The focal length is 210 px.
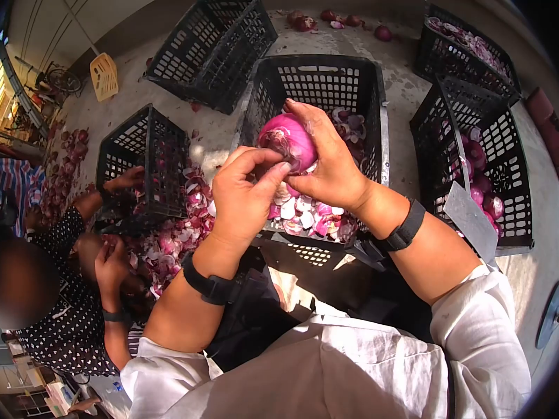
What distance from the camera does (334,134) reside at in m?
0.229

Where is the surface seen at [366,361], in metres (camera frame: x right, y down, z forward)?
(0.095, 0.155, 0.165)

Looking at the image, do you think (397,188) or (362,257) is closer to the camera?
(362,257)

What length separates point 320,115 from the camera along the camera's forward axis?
228mm

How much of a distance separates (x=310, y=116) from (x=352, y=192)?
0.319 ft

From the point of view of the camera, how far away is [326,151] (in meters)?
0.216

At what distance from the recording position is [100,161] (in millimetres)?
676

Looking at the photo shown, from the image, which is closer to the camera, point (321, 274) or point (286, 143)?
point (286, 143)

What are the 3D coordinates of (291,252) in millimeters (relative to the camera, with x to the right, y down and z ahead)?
(41, 140, 687)

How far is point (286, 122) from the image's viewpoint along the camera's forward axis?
0.220 m

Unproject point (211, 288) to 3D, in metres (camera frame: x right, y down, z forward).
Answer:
(-0.076, 0.091, 0.225)

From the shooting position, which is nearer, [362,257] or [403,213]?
[403,213]

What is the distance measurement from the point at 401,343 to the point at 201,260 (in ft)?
0.821

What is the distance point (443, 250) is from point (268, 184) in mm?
223

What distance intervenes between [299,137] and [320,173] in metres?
0.047

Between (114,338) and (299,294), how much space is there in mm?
561

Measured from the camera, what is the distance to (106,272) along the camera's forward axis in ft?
1.058

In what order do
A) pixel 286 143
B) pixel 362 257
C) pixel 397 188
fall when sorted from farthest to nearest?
pixel 397 188 > pixel 362 257 > pixel 286 143

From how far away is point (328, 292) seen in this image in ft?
2.124

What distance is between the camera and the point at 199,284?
0.225 metres

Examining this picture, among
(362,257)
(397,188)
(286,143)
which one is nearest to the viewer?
(286,143)

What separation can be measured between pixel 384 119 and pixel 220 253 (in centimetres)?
42.8

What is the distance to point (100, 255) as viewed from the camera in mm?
329
